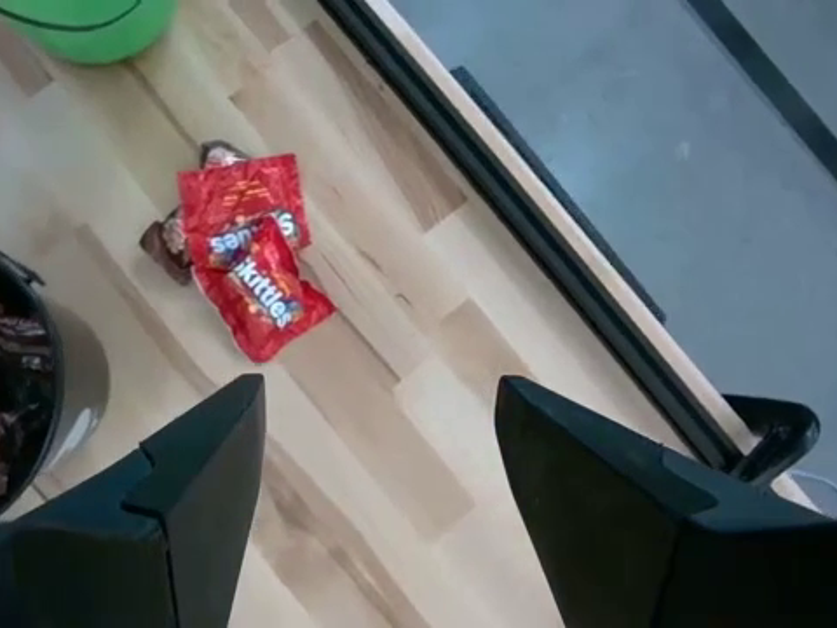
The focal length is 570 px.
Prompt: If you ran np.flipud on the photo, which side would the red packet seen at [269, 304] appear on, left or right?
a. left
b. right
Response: a

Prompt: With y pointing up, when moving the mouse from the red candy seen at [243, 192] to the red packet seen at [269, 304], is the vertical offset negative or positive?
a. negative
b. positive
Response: a

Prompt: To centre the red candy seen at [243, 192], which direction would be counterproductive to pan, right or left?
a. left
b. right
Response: b

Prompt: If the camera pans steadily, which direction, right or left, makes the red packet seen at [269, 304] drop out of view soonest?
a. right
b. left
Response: a

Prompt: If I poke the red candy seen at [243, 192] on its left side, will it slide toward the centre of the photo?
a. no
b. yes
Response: b

